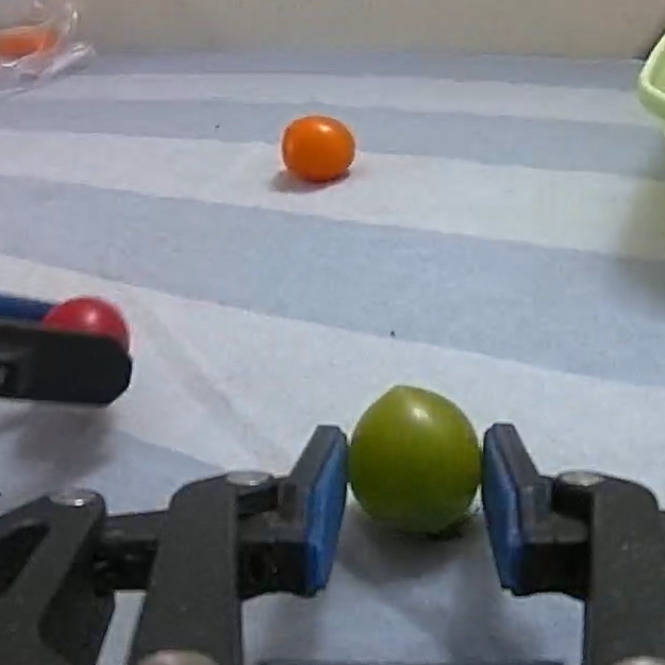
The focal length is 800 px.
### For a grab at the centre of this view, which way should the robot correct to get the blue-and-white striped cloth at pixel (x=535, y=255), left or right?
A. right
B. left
A.

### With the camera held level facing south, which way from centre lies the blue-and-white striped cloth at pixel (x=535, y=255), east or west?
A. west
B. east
A.

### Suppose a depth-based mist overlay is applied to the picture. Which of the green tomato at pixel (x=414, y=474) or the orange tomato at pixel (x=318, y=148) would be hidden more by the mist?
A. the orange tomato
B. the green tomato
A.

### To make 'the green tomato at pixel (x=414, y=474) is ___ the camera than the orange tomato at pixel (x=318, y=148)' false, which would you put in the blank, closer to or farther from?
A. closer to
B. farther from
B.

